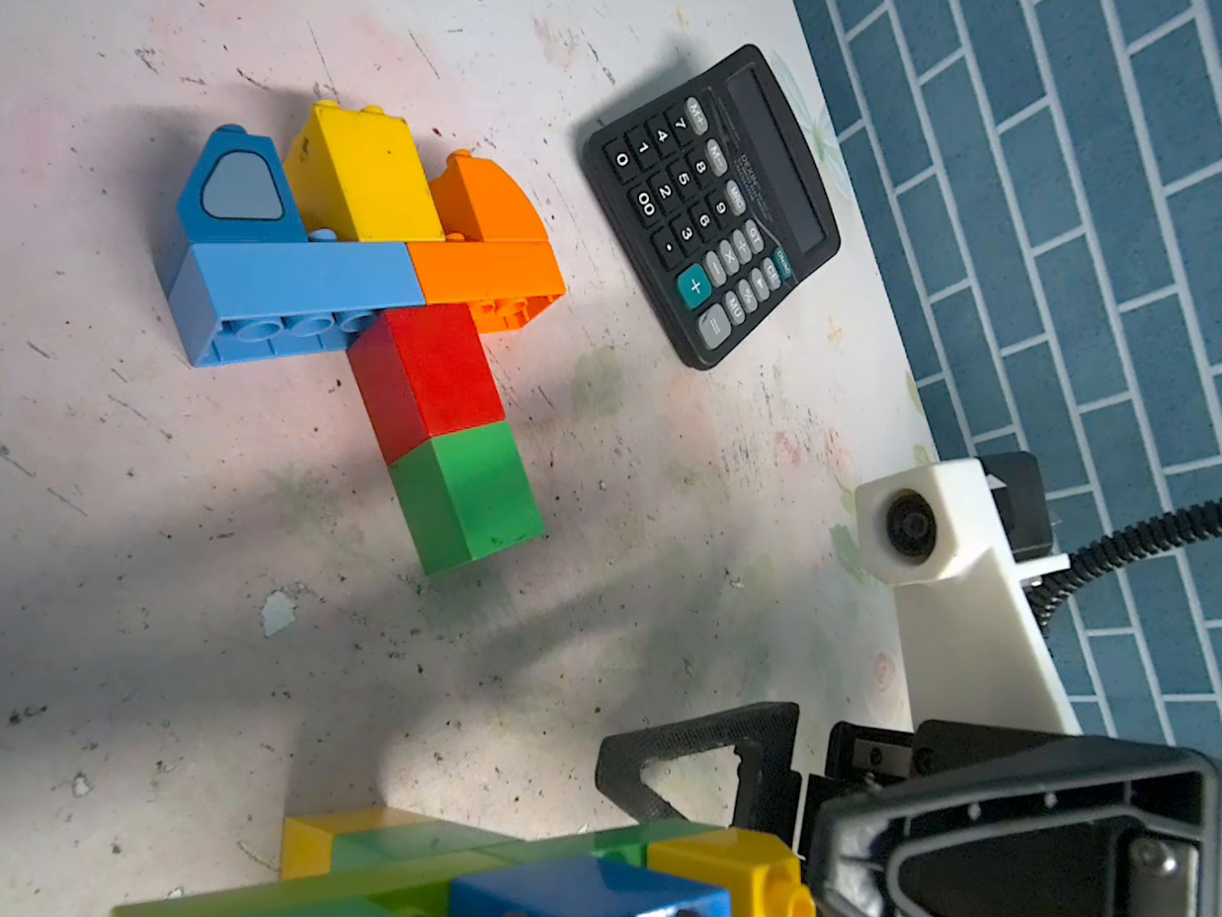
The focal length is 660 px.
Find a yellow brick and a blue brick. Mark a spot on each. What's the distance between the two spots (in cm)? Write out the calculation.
Yellow brick: pixel (355, 170), depth ≈ 20.1 cm
Blue brick: pixel (1092, 104), depth ≈ 47.7 cm
Gap across the image ≈ 46.9 cm
Depth gap = 47.7 - 20.1 = 27.6 cm
Total distance = sqrt(gap across the image^2 + depth gap^2) = sqrt(46.9^2 + 27.6^2) = 54.4 cm
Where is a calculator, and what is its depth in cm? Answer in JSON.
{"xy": [703, 170], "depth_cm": 34.8}
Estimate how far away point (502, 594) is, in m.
0.249
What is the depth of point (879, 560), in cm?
19.7
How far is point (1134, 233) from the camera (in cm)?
48.6
